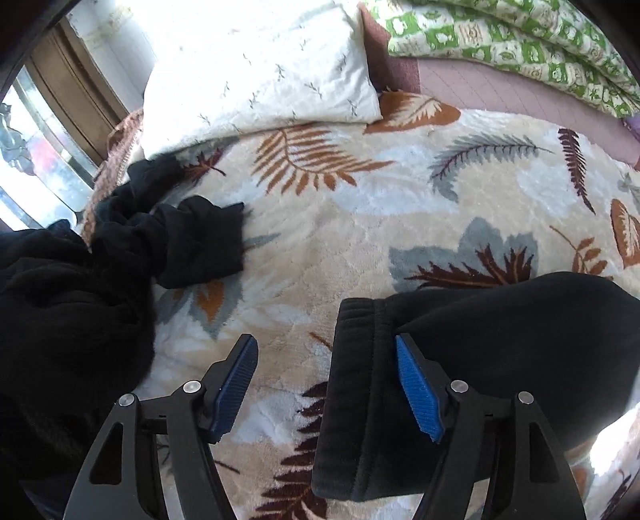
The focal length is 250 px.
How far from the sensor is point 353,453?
3.82 inches

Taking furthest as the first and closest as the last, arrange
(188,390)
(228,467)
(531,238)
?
(531,238)
(228,467)
(188,390)

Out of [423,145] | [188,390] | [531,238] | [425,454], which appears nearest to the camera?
[188,390]

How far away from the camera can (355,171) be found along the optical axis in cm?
24.4

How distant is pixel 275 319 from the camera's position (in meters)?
0.184

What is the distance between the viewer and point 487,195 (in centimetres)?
20.3

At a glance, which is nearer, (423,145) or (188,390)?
(188,390)

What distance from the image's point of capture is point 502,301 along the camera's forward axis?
0.129 m

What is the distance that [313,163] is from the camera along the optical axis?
0.856 ft

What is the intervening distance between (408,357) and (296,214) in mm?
173

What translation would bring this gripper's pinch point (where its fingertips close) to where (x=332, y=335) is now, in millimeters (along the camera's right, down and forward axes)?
(7, 9, 43)

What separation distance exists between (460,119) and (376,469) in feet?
1.372

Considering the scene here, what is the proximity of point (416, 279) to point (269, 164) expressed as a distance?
0.219 meters

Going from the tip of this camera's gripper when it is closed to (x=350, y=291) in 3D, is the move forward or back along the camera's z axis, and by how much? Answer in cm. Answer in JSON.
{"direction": "forward", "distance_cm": 5.7}

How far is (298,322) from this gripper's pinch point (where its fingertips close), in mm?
54

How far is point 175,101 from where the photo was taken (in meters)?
0.254

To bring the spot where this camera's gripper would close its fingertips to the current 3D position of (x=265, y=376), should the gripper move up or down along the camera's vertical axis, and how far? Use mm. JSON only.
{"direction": "down", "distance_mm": 39}

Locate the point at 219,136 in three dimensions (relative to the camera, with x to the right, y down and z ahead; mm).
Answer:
(-150, -198, 292)

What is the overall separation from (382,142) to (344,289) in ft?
0.643

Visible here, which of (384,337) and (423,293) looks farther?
(423,293)

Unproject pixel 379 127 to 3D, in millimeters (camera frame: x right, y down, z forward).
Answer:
(75, -196, 281)

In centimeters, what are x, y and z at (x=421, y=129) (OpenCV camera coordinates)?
(12.8, -18.9, 26.5)

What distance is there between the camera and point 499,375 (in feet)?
0.378

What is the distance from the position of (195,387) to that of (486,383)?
154mm

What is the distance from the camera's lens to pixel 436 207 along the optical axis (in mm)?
208

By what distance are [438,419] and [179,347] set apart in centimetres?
20.5

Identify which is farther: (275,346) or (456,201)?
(456,201)
